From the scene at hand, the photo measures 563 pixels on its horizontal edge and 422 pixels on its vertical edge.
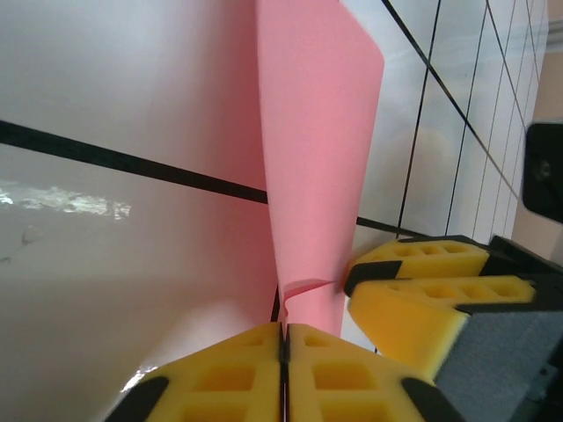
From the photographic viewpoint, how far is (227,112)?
9.8cm

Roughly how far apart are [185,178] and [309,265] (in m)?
0.06

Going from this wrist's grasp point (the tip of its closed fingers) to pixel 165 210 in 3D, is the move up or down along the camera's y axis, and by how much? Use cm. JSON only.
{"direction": "up", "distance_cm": 3.5}

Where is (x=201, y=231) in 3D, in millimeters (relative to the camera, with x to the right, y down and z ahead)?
(-22, 5, 97)

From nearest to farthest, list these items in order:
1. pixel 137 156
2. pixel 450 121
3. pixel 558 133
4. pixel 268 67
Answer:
pixel 137 156 → pixel 268 67 → pixel 558 133 → pixel 450 121

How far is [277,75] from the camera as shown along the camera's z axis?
0.11 m

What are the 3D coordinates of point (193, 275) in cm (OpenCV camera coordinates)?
(-2.4, 1.7, 9.7)

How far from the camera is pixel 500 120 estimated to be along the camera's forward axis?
38.6 cm

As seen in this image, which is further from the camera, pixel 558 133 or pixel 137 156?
pixel 558 133

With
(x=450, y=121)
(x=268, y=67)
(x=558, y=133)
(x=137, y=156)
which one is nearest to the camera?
(x=137, y=156)

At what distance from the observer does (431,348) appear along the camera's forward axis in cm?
11.5

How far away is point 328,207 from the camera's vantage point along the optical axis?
0.14 metres

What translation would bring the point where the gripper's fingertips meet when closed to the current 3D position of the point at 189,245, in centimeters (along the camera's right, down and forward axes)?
(-2.6, -2.5, 0.1)

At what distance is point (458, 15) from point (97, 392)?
28.7 cm

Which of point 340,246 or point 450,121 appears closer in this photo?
point 340,246

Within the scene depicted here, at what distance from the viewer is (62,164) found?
2.71 inches

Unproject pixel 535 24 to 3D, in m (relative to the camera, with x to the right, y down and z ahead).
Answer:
(0.353, -0.262, 0.478)

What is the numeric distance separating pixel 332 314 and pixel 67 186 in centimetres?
11.7

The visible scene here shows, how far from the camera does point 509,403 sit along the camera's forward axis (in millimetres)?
122

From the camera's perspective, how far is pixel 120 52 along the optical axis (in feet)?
0.24

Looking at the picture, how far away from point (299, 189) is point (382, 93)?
0.251ft

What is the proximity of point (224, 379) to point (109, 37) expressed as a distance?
0.07 meters

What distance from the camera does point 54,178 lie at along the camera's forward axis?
68 millimetres

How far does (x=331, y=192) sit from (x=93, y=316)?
9.4 centimetres

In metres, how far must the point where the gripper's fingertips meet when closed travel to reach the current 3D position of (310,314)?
0.04

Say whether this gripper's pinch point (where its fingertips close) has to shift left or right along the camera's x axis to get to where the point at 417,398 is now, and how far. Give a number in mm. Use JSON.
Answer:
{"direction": "right", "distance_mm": 21}
